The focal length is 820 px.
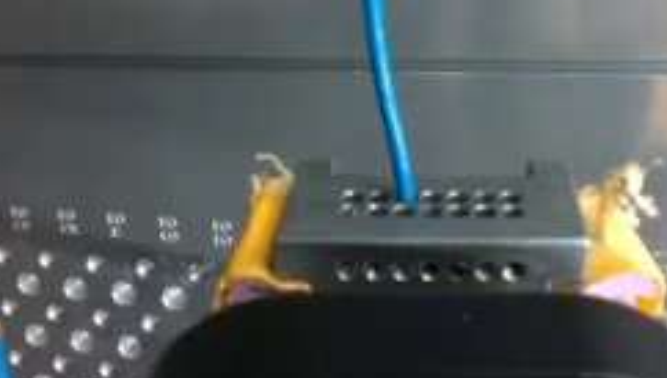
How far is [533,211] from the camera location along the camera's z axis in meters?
0.12

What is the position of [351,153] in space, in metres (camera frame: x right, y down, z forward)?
(0.005, -0.011, 0.250)

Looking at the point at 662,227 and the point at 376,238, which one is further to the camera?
the point at 662,227

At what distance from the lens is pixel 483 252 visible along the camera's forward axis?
0.366 feet

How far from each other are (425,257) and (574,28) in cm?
12.5

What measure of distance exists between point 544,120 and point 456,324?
0.502 ft

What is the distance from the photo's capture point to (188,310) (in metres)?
0.29

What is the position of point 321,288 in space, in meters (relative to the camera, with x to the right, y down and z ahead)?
(-0.002, 0.014, 0.119)

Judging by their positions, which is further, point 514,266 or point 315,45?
point 315,45

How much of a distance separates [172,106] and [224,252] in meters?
0.05

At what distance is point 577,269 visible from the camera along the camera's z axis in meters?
0.11

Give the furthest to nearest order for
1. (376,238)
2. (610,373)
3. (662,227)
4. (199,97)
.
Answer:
1. (199,97)
2. (662,227)
3. (376,238)
4. (610,373)

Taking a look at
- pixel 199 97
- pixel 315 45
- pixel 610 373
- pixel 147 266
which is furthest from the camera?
pixel 147 266

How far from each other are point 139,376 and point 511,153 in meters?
0.16

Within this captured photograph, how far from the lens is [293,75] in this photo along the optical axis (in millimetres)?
251

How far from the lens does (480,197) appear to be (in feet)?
0.40

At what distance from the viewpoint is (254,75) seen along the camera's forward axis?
0.26 meters

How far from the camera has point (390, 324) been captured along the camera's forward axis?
83 mm

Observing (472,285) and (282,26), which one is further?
(282,26)

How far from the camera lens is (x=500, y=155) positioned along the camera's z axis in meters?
0.23

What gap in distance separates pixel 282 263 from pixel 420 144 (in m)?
0.13

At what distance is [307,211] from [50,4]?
0.617 ft

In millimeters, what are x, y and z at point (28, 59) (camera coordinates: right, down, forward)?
(-100, -43, 287)
